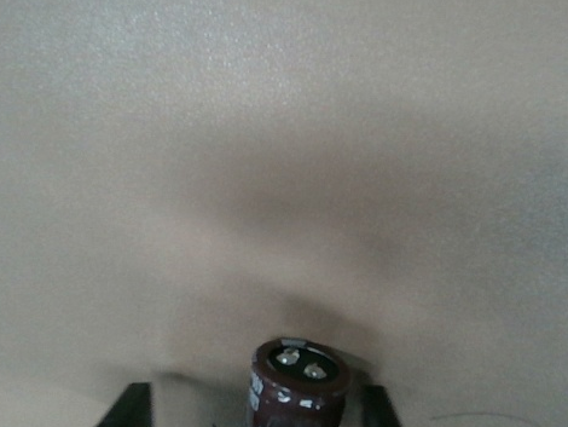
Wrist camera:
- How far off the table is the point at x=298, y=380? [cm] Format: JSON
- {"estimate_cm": 2.3}
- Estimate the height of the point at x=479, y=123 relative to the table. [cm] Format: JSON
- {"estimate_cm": 0.0}
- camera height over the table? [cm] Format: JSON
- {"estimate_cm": 14.1}
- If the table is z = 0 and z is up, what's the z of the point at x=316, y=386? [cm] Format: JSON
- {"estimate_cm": 2.4}
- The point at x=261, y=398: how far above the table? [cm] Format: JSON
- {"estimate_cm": 2.6}
